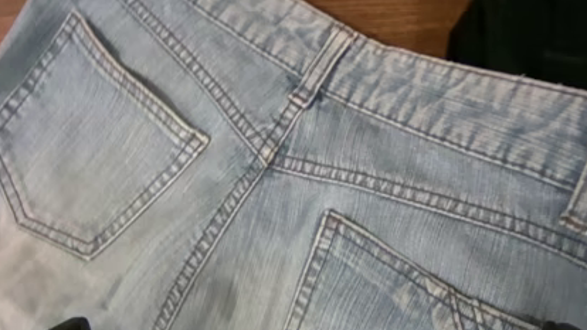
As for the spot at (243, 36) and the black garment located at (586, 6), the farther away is the spot at (243, 36).
